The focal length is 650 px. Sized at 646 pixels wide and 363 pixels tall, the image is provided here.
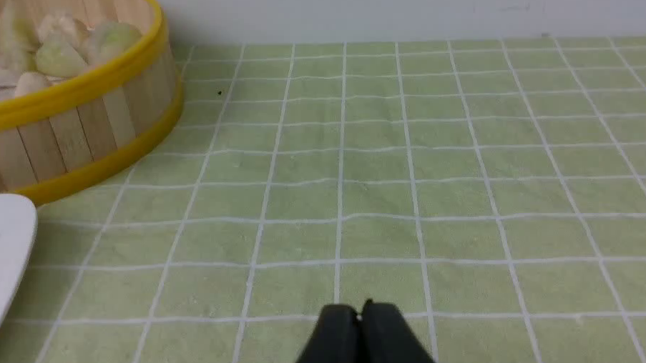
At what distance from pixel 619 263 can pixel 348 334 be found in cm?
29.0

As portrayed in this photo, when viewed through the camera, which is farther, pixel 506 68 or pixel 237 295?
pixel 506 68

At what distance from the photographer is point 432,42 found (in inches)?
23.55

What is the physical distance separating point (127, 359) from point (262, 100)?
0.864 feet

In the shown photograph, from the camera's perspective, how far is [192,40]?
621 millimetres

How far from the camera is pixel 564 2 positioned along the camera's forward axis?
572mm

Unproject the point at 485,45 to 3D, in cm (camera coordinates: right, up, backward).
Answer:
(14.7, 12.4, -58.6)

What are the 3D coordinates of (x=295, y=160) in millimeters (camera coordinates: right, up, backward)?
(-19, 15, -447)

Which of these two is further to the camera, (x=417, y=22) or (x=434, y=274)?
(x=417, y=22)

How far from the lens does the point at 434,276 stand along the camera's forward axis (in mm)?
345

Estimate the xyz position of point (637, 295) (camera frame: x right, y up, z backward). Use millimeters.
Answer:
(159, -58, -325)

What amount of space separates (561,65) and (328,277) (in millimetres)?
317

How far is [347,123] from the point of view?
1.590ft

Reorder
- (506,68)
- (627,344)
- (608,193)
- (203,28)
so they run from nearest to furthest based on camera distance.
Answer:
(627,344) → (608,193) → (506,68) → (203,28)

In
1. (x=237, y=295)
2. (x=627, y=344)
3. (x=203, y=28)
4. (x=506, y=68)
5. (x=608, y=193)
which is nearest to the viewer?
(x=627, y=344)

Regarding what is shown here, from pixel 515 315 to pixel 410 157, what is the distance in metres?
0.153

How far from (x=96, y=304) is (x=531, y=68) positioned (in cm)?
39.2

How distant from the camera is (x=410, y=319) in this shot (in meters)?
0.320

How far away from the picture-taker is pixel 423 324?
12.49 inches

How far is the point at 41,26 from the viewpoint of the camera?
0.566m

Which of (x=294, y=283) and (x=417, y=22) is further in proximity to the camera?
(x=417, y=22)

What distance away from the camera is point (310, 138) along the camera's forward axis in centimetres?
47.0

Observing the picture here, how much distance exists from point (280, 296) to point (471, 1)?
1.182 feet
